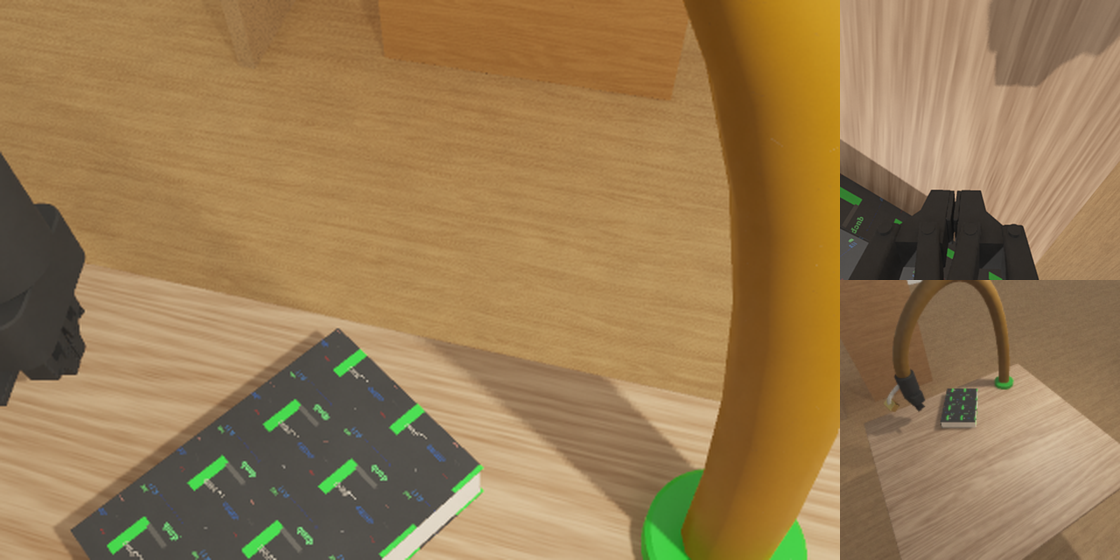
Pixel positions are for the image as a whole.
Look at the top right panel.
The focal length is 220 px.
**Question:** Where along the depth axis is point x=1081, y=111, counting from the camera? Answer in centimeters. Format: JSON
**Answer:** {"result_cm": 12.7}

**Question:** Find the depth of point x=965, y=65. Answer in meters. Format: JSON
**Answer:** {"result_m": 0.114}

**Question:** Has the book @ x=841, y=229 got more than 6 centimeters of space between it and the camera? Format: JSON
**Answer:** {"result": true}

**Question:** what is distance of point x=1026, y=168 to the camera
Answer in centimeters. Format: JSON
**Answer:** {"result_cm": 15.2}

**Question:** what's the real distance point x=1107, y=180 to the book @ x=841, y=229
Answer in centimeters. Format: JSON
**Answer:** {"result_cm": 123.3}

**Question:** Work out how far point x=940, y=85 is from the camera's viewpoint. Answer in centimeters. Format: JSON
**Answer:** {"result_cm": 12.0}

